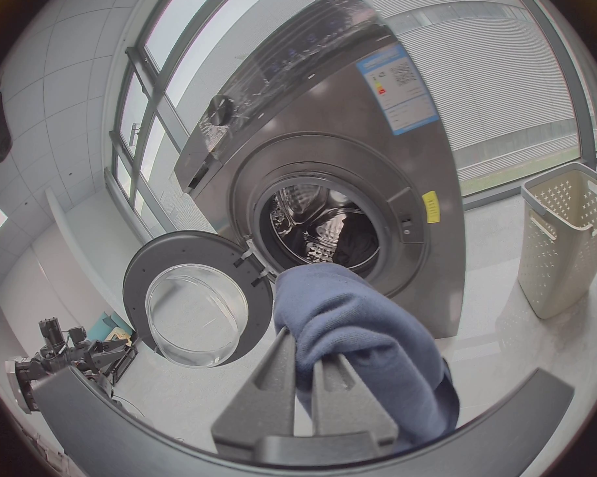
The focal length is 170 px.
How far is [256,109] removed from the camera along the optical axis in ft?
0.76

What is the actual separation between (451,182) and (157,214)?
325.8 centimetres

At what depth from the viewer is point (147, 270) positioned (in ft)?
1.15

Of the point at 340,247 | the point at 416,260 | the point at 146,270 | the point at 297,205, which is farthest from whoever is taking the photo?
the point at 297,205

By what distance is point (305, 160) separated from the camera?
274 mm

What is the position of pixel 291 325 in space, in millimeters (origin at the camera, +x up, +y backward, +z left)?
(-45, -82, 3)

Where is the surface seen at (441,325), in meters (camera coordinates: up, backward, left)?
(-0.244, -0.353, -0.399)

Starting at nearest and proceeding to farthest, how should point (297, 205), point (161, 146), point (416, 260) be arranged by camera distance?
point (416, 260) → point (297, 205) → point (161, 146)

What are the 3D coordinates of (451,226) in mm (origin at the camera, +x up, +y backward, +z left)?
(19, -221, -252)

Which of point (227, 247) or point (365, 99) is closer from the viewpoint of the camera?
point (365, 99)

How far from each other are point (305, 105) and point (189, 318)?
56.9cm

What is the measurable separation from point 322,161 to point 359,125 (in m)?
0.08

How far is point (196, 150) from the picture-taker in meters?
0.33

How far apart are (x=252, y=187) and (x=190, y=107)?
1490mm

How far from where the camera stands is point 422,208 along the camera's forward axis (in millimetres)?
230

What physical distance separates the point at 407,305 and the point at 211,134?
0.59 metres

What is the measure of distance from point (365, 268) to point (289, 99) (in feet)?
1.31

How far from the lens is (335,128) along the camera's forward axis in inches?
8.56

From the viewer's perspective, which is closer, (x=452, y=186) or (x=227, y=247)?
(x=452, y=186)

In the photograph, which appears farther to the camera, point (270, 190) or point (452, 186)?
point (270, 190)

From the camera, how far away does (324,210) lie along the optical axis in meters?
0.64

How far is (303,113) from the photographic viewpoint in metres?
0.22

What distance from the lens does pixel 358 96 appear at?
17.7 centimetres
